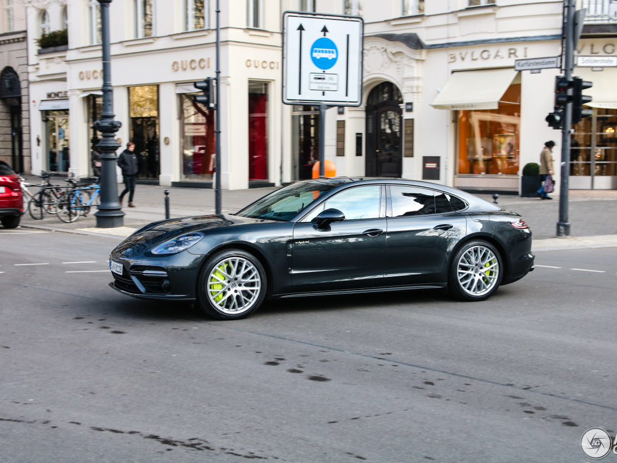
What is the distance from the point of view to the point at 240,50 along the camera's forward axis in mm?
27172

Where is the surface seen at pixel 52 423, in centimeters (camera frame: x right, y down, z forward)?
(-150, 112, 441)

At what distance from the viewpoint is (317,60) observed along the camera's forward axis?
12.8 m

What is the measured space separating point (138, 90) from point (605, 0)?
1791 centimetres

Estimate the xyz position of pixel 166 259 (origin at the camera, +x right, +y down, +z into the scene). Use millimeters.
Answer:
(-1324, 264, 7032)

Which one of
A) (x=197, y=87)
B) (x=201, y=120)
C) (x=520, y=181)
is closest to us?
(x=197, y=87)

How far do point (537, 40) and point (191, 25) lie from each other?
12.9 metres

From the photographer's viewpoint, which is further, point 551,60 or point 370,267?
point 551,60

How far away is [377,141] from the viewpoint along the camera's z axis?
2697 cm

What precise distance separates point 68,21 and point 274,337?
30905mm

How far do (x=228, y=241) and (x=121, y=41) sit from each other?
25.9m

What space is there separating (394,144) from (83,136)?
15292mm

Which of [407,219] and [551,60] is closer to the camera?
[407,219]

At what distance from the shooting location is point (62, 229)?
16.5 meters

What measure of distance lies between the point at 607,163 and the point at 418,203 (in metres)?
17.4

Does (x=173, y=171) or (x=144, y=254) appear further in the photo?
(x=173, y=171)

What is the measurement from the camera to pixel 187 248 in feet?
23.2

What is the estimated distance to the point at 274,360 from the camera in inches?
231

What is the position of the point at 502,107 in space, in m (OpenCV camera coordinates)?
(6.18, -3.95, 23.85)

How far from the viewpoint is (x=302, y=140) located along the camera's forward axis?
29064 mm

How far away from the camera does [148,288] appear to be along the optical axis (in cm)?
714

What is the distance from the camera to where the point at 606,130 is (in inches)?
922

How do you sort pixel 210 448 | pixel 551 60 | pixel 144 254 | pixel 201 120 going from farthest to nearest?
pixel 201 120 → pixel 551 60 → pixel 144 254 → pixel 210 448
